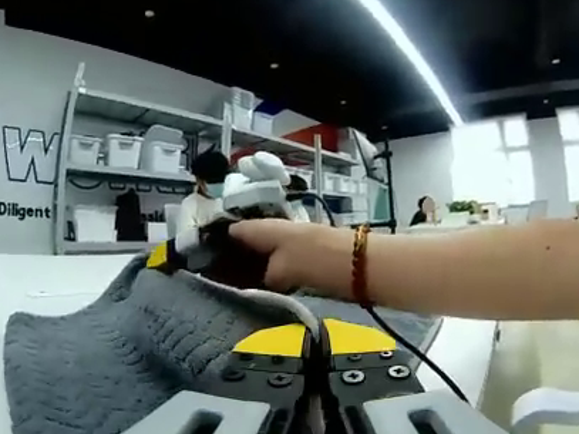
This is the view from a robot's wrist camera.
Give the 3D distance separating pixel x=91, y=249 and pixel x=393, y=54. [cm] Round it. Around 368 cm, point to point.
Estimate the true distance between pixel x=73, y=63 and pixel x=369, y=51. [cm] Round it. approx 322 cm
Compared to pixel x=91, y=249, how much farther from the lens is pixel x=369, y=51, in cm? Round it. The gap is 113 cm.
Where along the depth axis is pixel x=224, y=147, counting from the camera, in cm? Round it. 271 cm, roughly.
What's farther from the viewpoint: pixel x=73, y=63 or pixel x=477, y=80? The farther one is pixel x=477, y=80.
